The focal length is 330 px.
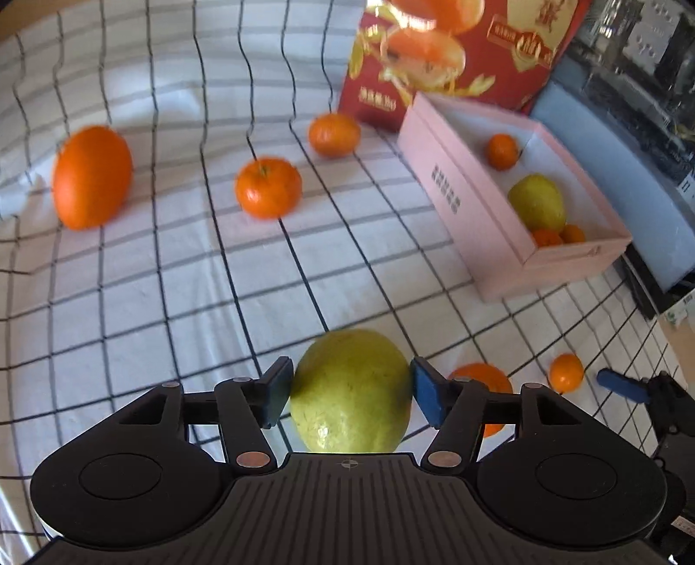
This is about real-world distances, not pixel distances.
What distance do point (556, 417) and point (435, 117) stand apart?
0.856 ft

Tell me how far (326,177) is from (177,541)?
277 mm

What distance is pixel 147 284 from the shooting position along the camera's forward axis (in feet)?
0.62

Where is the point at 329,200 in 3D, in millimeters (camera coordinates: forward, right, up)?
(261, -14, 70)

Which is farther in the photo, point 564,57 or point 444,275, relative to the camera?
point 564,57

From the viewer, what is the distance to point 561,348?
230 mm

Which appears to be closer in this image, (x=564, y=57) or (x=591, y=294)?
(x=591, y=294)

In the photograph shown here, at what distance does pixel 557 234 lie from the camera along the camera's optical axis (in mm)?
255

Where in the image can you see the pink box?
(478, 226)

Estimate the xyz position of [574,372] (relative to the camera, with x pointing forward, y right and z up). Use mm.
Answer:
(193, 169, -64)

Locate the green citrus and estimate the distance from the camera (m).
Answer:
[351, 393], 0.114 m

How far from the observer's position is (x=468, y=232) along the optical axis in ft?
0.80

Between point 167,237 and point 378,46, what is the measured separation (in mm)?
263

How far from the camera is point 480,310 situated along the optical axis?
23.3 cm

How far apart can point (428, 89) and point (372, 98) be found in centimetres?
6.2

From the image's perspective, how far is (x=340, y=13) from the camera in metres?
0.26

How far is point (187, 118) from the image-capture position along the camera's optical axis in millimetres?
232

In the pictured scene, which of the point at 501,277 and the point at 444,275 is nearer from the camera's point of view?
the point at 501,277

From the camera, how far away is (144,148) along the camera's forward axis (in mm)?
223
